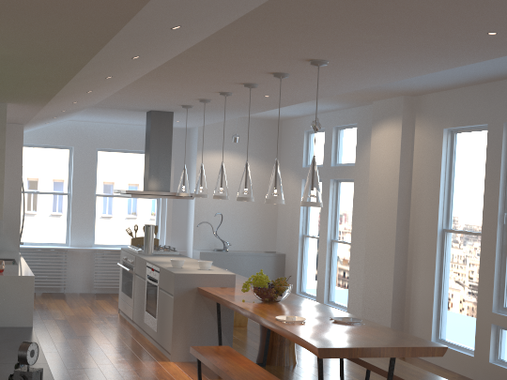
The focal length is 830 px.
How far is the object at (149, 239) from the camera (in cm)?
960.8
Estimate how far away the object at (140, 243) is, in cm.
1051.4
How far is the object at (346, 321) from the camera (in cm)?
609.0
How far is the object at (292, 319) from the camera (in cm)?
601.4
